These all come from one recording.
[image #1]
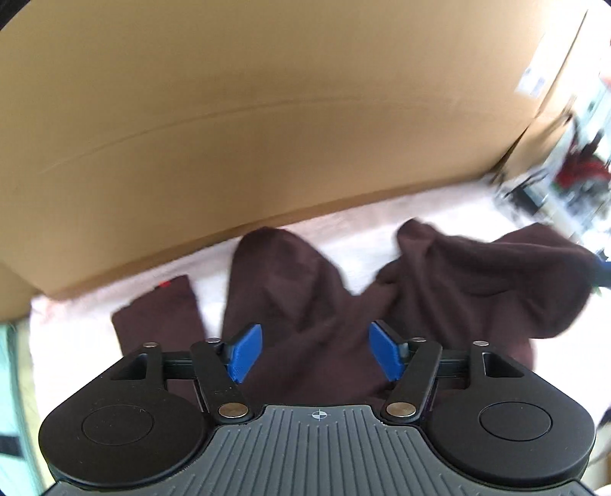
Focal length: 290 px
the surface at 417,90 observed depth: 18 centimetres
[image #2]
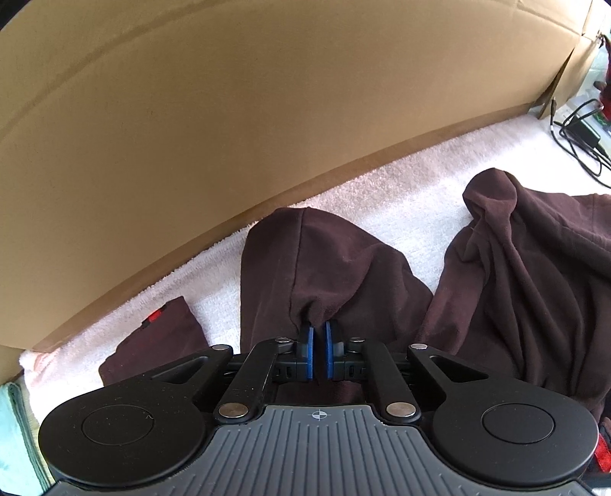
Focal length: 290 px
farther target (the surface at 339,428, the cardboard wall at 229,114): the cardboard wall at 229,114
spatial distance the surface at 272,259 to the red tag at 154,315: 10 centimetres
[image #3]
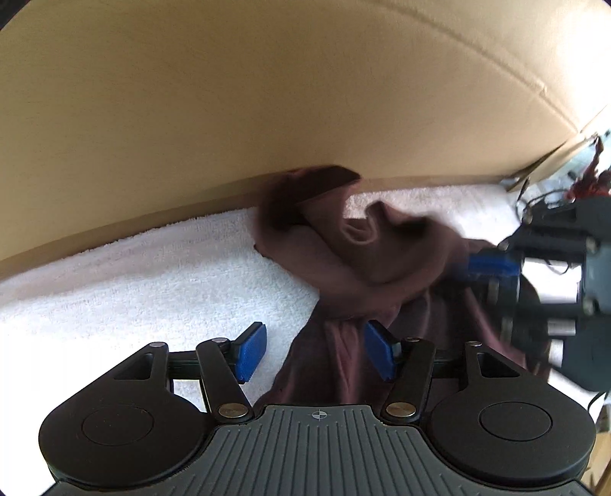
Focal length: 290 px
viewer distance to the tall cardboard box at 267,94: 10 centimetres
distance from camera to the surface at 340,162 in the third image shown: 18 centimetres
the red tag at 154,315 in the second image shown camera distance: 18 centimetres
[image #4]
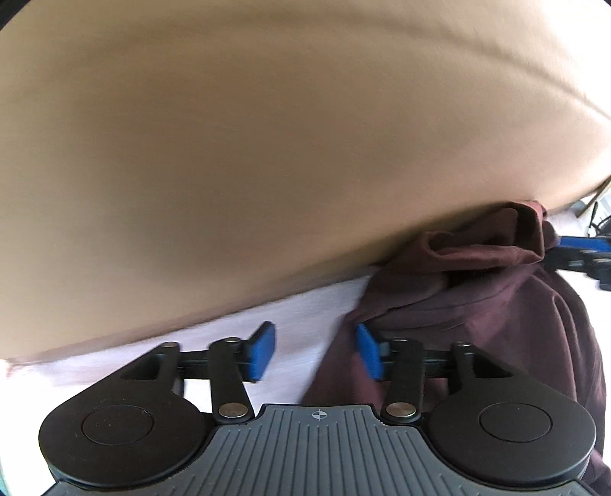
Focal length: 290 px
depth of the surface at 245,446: 5 centimetres
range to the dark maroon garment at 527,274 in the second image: 15 centimetres
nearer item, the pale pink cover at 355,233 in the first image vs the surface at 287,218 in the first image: the surface at 287,218 in the first image
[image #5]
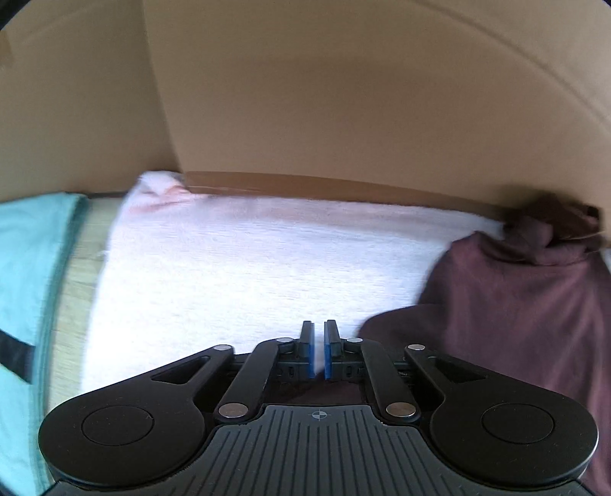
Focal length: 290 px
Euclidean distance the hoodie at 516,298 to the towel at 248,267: 20 centimetres
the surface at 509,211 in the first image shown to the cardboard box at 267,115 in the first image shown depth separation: 23 centimetres
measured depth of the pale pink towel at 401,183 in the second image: 23 centimetres
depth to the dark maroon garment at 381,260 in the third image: 18 centimetres
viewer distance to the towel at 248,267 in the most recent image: 18 centimetres
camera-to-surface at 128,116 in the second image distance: 8 centimetres
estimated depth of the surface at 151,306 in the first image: 24 centimetres
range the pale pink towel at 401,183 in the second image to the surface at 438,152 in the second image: 6 centimetres
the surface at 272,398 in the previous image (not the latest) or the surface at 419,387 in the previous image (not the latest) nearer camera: the surface at 419,387 in the previous image (not the latest)
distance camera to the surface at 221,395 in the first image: 7 centimetres
